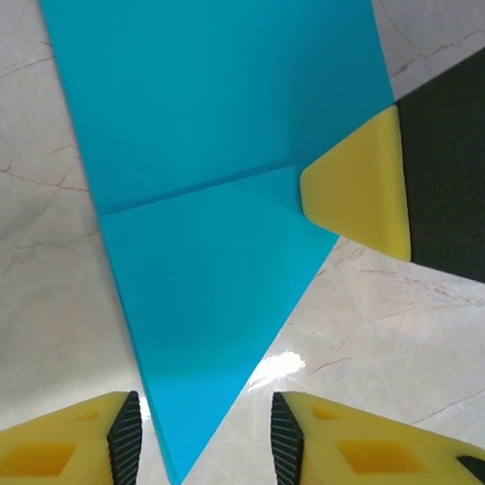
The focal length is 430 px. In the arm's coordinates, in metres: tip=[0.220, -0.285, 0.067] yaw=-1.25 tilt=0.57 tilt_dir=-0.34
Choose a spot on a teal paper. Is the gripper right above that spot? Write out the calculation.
Teal paper: pixel (206, 92)
Spot straight below the gripper: (149, 360)
Error right in the picture ≈ 0.019 m
Error up in the picture ≈ 0.085 m
Picture right, in the arm's axes = (cos(yaw), sin(yaw)) = (cos(-1.25), sin(-1.25)) = (0.315, -0.949)
Picture up, in the arm's axes = (-sin(yaw), cos(yaw)) = (0.949, 0.315)
Move = error right × picture right + error up × picture up = 0.019 × (0.315, -0.949) + 0.085 × (0.949, 0.315) = (0.087, 0.009) m
Goal = tip + move = (0.220, -0.285) + (0.087, 0.009) = (0.307, -0.276) m
Distance to move = √(0.087² + 0.009²) = 0.087 m
Lined up (within 0.02 m)? 0.087 ≥ 0.02, so no
